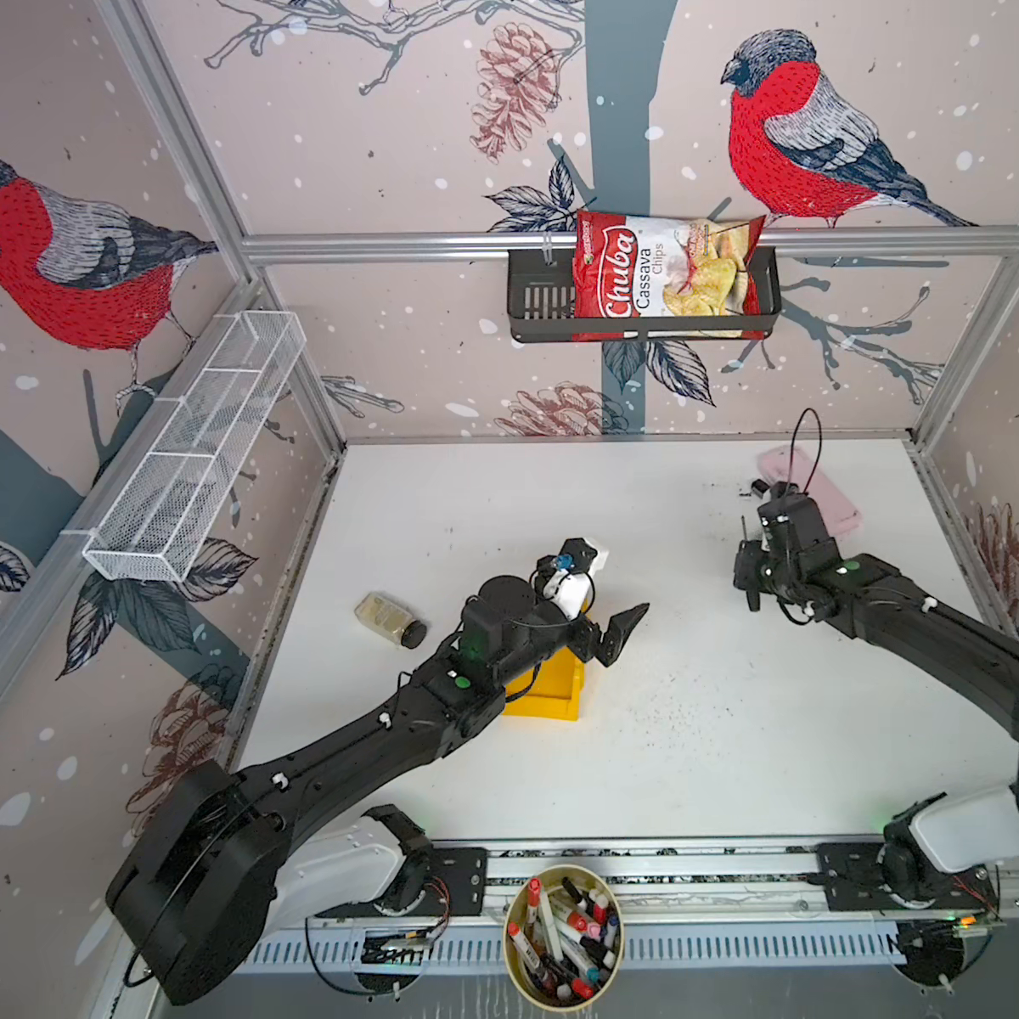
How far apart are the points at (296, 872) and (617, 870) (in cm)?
55.3
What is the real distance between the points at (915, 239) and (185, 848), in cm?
111.4
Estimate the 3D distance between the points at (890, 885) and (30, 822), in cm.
91.4
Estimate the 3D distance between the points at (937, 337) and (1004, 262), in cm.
15.4
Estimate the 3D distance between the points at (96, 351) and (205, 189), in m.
0.30
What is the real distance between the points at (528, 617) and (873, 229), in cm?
80.0
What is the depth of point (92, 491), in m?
0.68
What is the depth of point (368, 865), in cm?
59.5
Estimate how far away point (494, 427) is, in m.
1.25
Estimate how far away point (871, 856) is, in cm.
75.9
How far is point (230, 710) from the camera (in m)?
0.94
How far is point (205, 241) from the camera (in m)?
0.89
